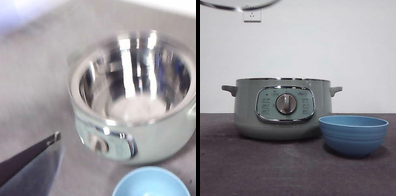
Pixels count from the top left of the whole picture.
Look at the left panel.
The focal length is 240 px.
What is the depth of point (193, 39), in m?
0.704
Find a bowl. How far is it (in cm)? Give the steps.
Pixel: (172, 194)
Edges: (112, 193), (189, 193)
Size in the image = 189 - 112 = 77 px
Physical size ~ 11.7 cm
Depth = focal length * physical size / size in the image = 240 * 11.7 / 77 = 36.5 cm
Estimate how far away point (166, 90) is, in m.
0.494
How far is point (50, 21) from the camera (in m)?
0.858
